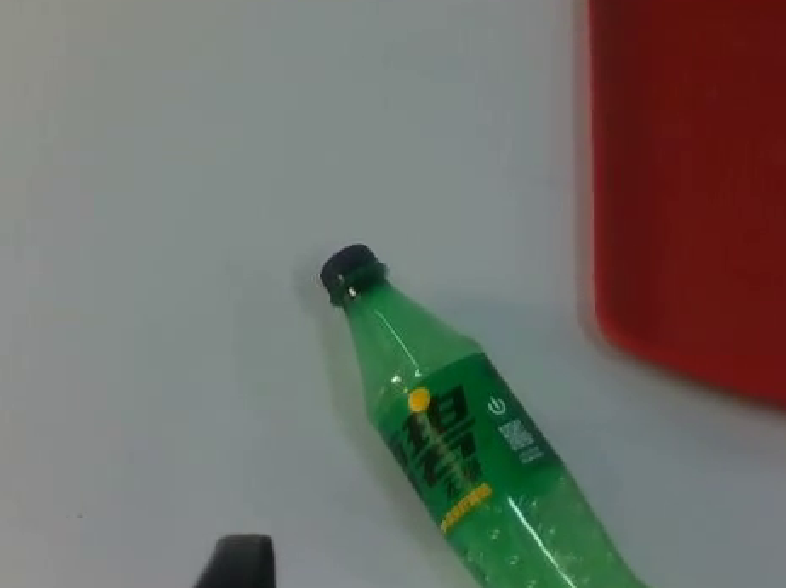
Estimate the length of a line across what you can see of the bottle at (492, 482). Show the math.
Real size ≈ 5.8 cm
Edge pixels: (434, 519), (550, 447)
Size in the image = √((550 − 434)² + (519 − 447)²) = 137 px
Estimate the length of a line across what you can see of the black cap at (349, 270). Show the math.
Real size ≈ 2.9 cm
Edge pixels: (324, 286), (375, 255)
Size in the image = √((375 − 324)² + (286 − 255)²) = 60 px
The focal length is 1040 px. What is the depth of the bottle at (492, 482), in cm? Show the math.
Distance = focal length × real size / size in the image = 1040 × 5.8 / 137 = 44.0 cm
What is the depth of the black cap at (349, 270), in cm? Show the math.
Distance = focal length × real size / size in the image = 1040 × 2.9 / 60 = 50.3 cm
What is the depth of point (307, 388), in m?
0.50
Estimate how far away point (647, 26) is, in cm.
67.5
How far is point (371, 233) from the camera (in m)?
0.56
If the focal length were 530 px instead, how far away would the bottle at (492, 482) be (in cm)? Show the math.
Distance = focal length × real size / size in the image = 530 × 5.8 / 137 = 22.4 cm
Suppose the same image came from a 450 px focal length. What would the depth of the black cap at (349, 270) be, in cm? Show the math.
Distance = focal length × real size / size in the image = 450 × 2.9 / 60 = 21.8 cm
